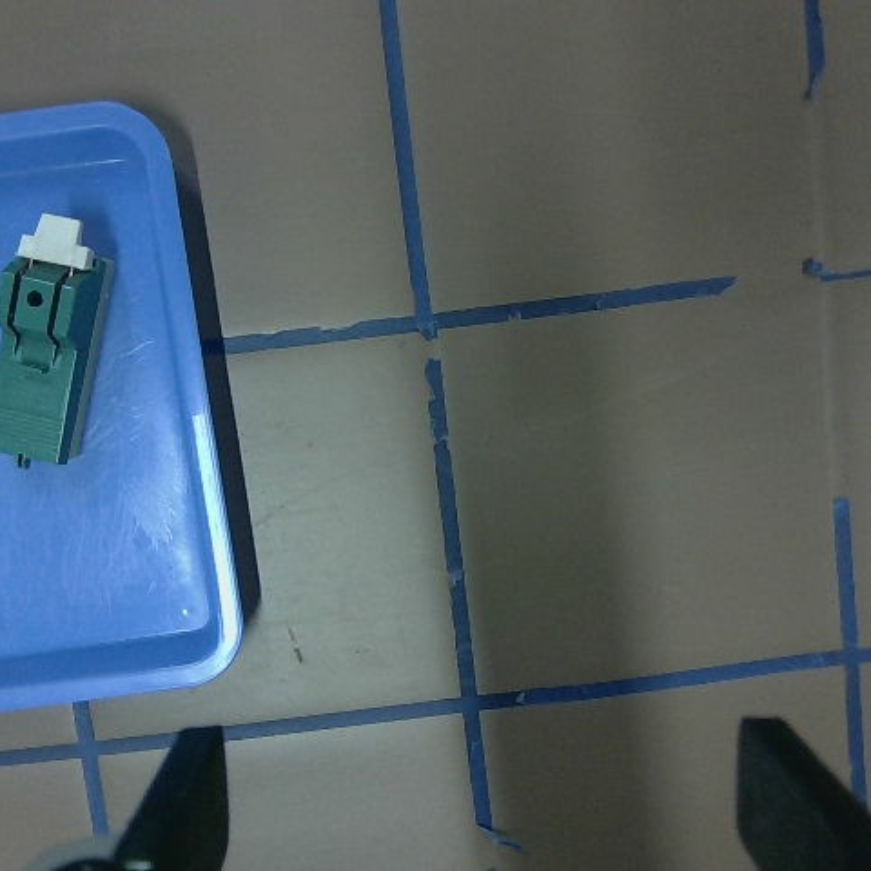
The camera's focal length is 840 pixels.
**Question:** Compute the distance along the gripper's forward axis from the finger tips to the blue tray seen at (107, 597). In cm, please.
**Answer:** 34.7 centimeters

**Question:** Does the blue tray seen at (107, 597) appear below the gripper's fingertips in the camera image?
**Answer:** no

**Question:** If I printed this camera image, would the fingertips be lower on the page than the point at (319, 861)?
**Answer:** no

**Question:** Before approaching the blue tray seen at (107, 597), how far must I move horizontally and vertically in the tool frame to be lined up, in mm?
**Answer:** 197 millimeters left and 77 millimeters down

